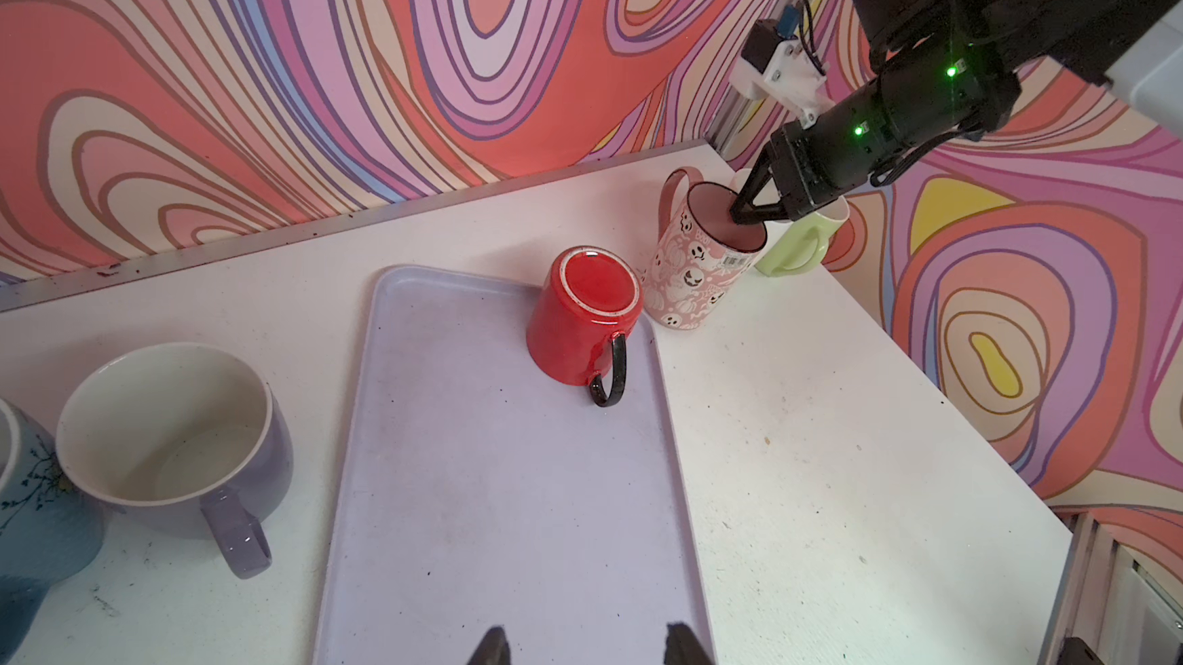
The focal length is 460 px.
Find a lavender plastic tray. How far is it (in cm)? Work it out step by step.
Position in the image: (497, 523)
Opposite edges: (332, 533), (703, 590)
Span in the image = √((703 − 332)² + (590 − 533)²) = 375 px
True span ≈ 27.9 cm
Distance from the camera = focal length × true span / span in the image = 460 × 27.9 / 375 = 34.2 cm
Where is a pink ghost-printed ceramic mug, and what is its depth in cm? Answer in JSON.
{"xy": [691, 277], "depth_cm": 44.8}
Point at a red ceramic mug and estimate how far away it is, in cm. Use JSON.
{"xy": [579, 333], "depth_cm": 37.1}
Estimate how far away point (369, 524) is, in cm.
31.5
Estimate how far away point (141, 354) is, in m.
0.24
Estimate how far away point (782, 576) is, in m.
0.41
